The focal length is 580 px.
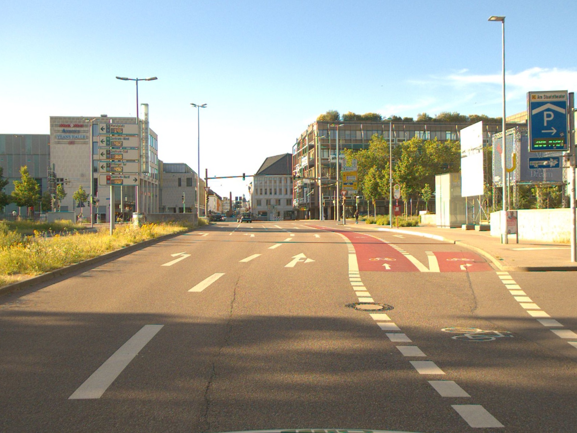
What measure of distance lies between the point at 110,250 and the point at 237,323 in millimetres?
11950

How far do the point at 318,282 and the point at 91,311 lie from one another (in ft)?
16.3

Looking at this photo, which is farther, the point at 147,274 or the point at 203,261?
the point at 203,261

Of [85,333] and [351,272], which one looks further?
[351,272]

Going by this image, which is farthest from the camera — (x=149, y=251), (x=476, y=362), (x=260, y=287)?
(x=149, y=251)

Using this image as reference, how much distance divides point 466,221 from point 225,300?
34587mm

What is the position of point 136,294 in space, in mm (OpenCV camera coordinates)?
(-2653, 1301, 10211)

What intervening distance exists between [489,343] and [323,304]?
3161 mm

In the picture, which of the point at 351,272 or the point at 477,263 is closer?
the point at 351,272

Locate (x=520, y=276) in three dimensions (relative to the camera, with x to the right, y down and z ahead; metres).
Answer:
(5.08, 1.24, 12.71)

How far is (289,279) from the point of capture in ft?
41.0

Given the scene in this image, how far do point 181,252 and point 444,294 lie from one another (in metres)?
11.2

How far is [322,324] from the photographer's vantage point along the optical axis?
7865 mm

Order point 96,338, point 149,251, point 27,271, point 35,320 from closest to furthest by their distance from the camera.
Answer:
point 96,338 → point 35,320 → point 27,271 → point 149,251

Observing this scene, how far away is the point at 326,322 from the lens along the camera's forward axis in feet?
26.3

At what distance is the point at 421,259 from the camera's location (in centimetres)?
1692

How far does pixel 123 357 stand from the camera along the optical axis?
605 centimetres

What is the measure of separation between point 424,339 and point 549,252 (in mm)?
12102

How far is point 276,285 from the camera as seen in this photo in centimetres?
1161

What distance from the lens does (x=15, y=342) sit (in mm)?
6729

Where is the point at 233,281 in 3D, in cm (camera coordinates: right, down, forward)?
(-115, 129, 1219)

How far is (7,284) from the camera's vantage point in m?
10.5

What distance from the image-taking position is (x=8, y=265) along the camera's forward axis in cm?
1268
